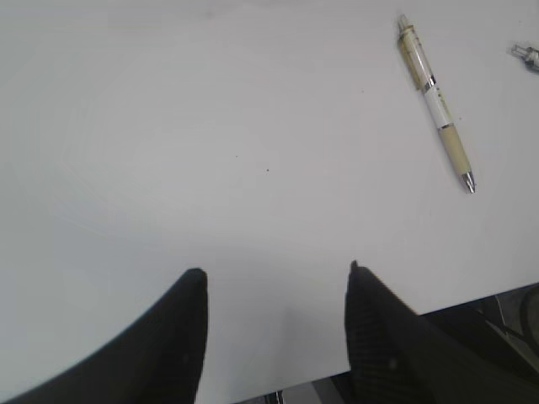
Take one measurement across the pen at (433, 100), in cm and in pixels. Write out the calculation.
Real size ≈ 14.8 cm
Edge pixels: (398, 19), (473, 192)
Size in the image = √((473 - 398)² + (192 - 19)²) = 189 px
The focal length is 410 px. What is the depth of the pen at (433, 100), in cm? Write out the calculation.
Depth = focal length · real size / size in the image = 410 · 14.8 / 189 = 32.1 cm
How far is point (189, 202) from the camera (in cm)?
30.7
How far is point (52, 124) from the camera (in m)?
0.31
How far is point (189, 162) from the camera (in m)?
0.31
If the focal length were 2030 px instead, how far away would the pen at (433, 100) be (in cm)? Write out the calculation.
Depth = focal length · real size / size in the image = 2030 · 14.8 / 189 = 159.0 cm
